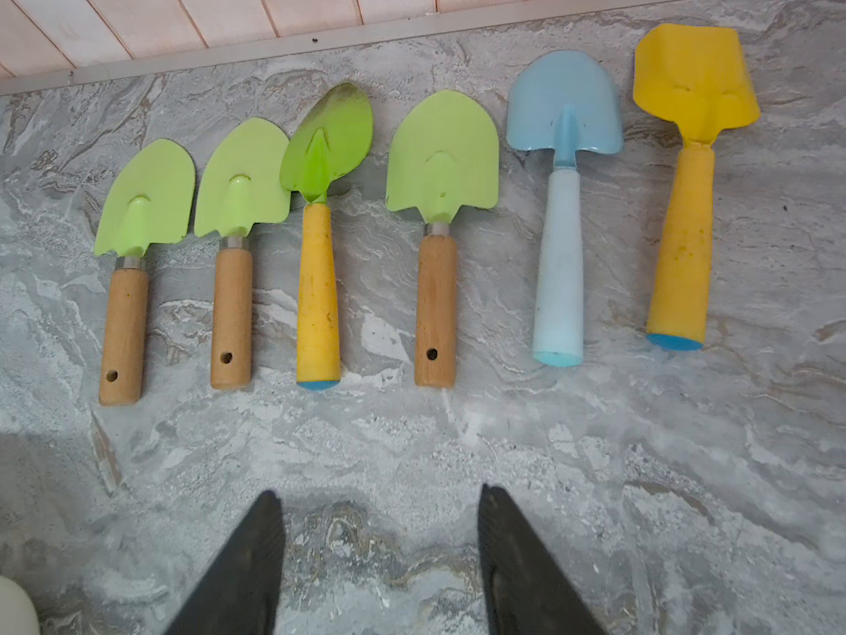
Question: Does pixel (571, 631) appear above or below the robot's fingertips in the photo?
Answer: below

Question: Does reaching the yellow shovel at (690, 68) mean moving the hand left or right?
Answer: right

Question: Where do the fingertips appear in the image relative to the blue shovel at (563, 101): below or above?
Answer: below

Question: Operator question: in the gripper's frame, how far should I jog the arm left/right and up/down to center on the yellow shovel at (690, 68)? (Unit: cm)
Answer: right: 17.8 centimeters / up: 6.1 centimeters

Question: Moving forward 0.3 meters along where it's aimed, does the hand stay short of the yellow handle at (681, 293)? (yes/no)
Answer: no

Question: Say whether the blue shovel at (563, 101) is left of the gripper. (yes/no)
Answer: no

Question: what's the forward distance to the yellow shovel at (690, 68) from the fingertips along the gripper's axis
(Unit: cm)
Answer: 22.6 centimeters

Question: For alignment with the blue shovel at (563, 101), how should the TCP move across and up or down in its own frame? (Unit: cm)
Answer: right: 10.8 centimeters / up: 4.2 centimeters

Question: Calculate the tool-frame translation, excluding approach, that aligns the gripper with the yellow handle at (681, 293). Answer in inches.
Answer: right: 5.8 inches / down: 1.2 inches

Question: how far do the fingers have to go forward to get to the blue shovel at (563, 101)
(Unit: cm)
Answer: 23.2 centimeters

